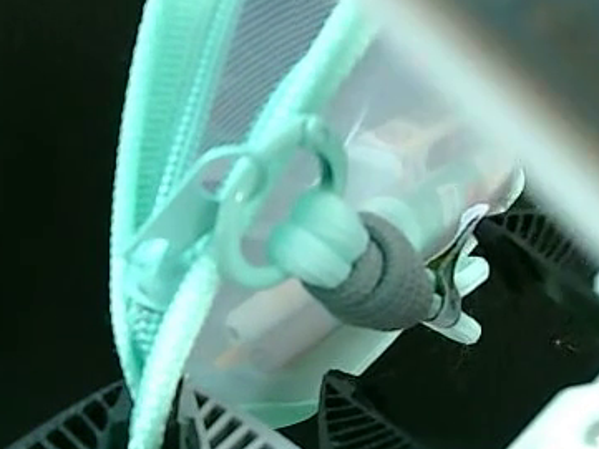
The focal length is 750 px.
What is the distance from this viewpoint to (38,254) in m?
0.31

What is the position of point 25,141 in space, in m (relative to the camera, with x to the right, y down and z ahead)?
(-0.117, -0.036, 0.316)

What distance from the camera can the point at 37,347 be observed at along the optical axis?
31.2cm

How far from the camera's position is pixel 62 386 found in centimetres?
30.9

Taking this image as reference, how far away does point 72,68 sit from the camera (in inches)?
12.38

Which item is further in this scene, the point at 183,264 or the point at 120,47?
the point at 120,47

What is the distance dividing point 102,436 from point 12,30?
25.3cm

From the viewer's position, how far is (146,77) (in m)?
0.12

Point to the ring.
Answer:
(258,199)

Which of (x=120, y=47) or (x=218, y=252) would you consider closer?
(x=218, y=252)

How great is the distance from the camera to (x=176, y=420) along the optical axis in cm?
12.3

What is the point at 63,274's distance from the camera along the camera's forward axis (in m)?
0.31

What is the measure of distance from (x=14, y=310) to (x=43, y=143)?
0.242 feet

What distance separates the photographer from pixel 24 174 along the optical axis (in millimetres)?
316

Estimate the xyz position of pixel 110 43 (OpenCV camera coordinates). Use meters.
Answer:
(-0.078, -0.075, 0.312)

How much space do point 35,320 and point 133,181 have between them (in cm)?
20.9
